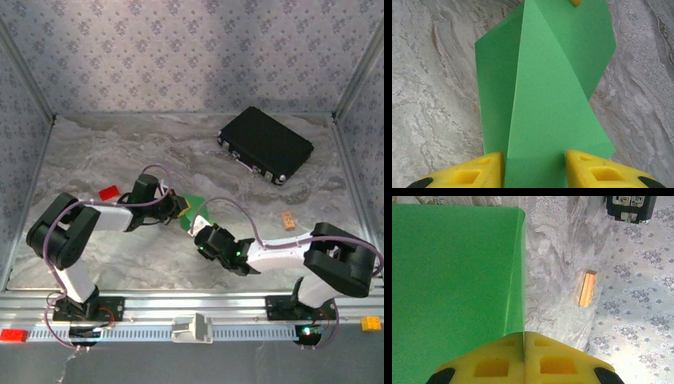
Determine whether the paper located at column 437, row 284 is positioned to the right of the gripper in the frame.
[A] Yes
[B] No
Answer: B
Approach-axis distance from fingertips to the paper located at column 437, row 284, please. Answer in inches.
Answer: 0.7in
